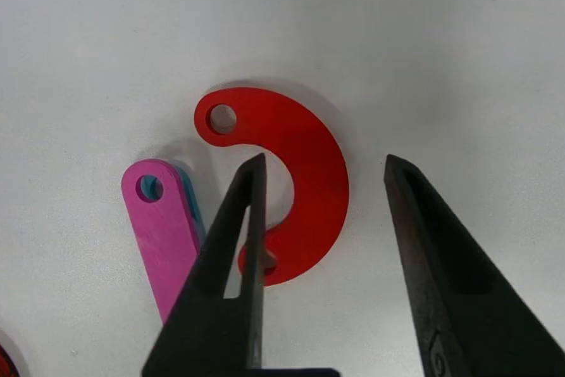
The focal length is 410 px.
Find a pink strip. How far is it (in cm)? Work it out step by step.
Location: (162, 216)
Edges: (138, 245), (194, 228)
Size in the image = √((194 - 138)² + (245 - 228)²) = 59 px
True size ≈ 2.1 cm
Distance = focal length · true size / size in the image = 410 · 2.1 / 59 = 14.6 cm
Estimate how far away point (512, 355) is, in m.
0.064
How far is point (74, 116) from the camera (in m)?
0.143
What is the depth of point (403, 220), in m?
0.105
